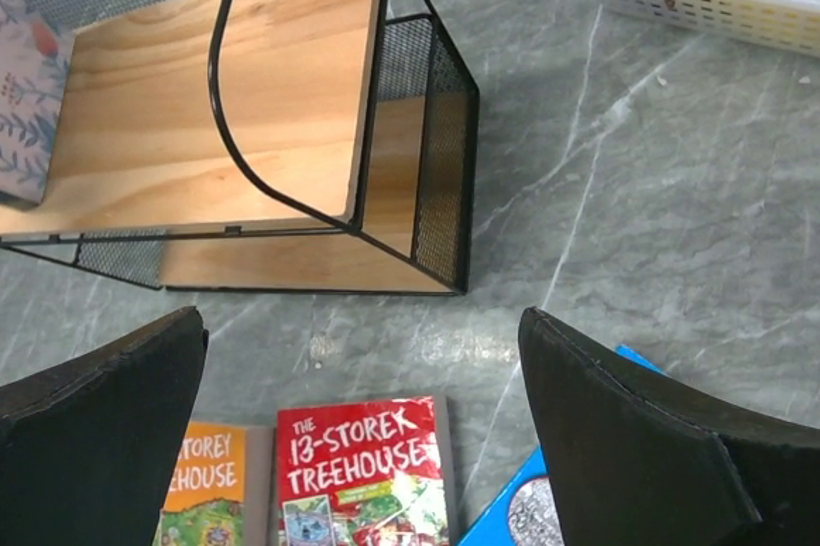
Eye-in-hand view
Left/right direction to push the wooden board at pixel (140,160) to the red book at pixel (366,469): right.
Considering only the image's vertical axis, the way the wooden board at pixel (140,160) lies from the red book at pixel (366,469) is up.
